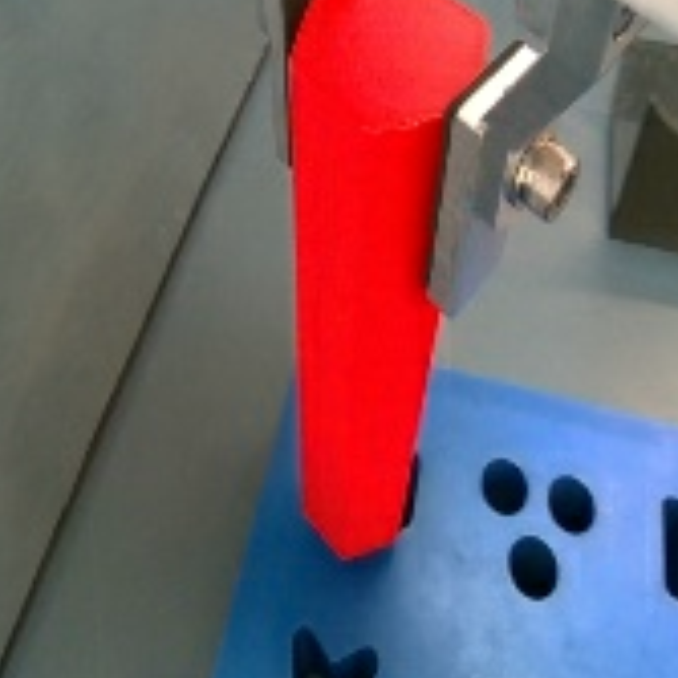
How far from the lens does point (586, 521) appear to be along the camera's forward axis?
256 mm

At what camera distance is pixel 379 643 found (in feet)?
0.745

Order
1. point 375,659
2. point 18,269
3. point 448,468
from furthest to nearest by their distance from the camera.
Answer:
point 18,269, point 448,468, point 375,659

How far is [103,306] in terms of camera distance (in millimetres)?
331

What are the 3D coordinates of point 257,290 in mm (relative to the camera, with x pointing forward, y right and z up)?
(367, -47, 21)

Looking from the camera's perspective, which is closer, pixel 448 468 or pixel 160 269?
pixel 448 468

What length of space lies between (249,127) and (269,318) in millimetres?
126

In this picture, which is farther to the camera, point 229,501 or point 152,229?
point 152,229

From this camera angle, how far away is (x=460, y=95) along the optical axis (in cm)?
11.4

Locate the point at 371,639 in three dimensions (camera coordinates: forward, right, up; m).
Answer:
(0.228, 0.012, -0.080)

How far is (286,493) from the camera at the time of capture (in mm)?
257

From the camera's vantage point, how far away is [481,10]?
482 mm

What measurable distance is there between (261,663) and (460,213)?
0.514ft

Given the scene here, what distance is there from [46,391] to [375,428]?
0.642 feet

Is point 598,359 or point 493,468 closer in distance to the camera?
point 493,468

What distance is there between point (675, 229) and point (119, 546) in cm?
32.2

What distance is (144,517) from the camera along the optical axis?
1.009 feet

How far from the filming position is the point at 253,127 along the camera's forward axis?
431 millimetres

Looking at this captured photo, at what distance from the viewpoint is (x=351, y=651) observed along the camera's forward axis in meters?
0.226

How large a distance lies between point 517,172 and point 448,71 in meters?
0.019

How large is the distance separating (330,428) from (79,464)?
0.187 m

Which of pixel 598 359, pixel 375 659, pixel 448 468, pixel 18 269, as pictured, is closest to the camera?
pixel 375 659

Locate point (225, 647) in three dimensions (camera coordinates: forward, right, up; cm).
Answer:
(22.9, -4.1, -8.3)
